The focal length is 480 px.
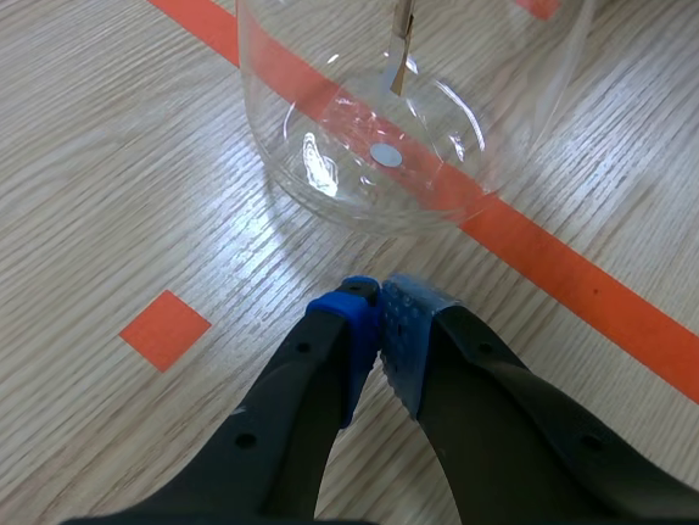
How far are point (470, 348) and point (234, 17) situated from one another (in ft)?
0.611

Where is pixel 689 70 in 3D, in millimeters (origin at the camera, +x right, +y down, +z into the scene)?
(143, -81, 204)

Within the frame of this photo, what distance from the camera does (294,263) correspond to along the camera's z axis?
15.7 cm

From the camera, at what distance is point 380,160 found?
17.6cm

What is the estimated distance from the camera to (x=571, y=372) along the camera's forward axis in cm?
14.3

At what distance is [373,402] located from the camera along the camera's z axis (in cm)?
13.7

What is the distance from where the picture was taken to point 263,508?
0.055 meters

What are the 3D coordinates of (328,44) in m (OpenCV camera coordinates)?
(-0.009, -0.092, 0.204)

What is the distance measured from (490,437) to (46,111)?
0.194m

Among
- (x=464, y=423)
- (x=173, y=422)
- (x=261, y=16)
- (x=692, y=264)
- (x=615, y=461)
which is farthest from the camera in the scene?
(x=261, y=16)

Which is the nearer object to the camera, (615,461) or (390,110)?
(615,461)

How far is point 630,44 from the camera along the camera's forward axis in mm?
210

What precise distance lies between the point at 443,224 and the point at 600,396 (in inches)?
2.81

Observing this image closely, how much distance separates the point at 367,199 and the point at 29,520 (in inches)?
5.32

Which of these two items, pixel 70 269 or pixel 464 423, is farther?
pixel 70 269

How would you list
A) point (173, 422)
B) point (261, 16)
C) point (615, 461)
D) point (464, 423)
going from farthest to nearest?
point (261, 16)
point (173, 422)
point (464, 423)
point (615, 461)

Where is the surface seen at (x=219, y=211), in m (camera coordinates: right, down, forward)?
(-0.045, -0.018, 0.165)

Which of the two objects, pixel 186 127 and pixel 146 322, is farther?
pixel 186 127

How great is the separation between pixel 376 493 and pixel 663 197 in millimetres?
144

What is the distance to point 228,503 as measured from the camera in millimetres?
55

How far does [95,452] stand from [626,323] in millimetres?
163

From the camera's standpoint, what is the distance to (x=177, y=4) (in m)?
0.212

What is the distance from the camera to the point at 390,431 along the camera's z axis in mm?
133
